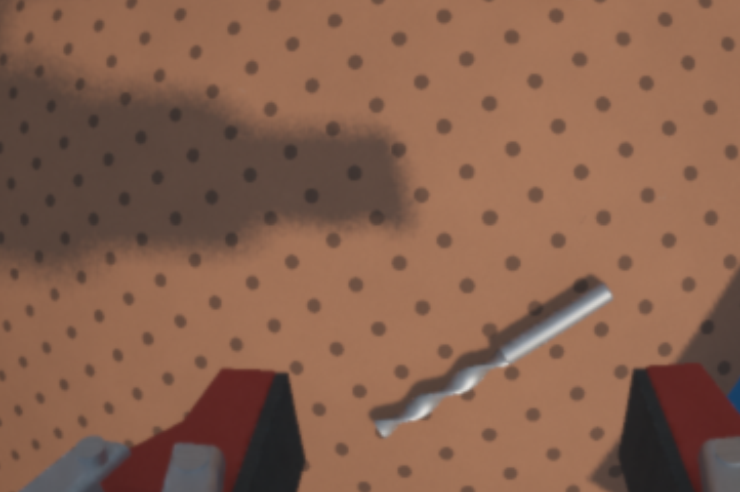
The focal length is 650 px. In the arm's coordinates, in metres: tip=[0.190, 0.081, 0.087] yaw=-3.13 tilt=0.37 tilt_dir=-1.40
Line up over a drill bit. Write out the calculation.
Drill bit: at (505, 355)
Spot straight below the gripper: (477, 314)
Offset right in the picture ~ 0.008 m
Offset up in the picture ~ -0.011 m
Picture right, in the arm's axes = (cos(yaw), sin(yaw)) = (cos(-3.13), sin(-3.13)) = (-1.000, -0.012)
Picture up, in the arm's axes = (-sin(yaw), cos(yaw)) = (0.012, -1.000)
Move = offset right * picture right + offset up * picture up = 0.008 * (-1.000, -0.012) + (-0.011) * (0.012, -1.000) = (-0.008, 0.011) m
Target = tip + move = (0.190, 0.081) + (-0.008, 0.011) = (0.182, 0.092) m
Length of the move = sqrt((-0.008)**2 + 0.011**2) = 0.014 m
Lined up before moving (within 0.02 m)? 0.014 < 0.02, so yes
